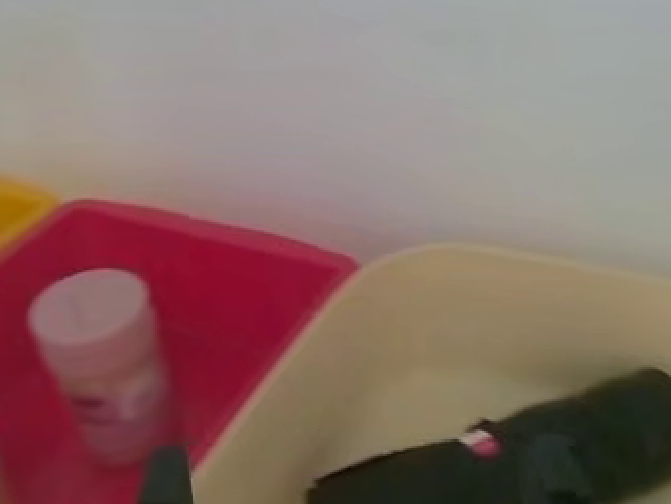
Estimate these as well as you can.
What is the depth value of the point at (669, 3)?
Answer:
0.309 meters
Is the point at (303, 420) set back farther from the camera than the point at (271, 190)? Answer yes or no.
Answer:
No
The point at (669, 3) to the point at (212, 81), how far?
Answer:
0.234 meters
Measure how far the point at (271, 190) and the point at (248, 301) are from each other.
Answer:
0.089 meters
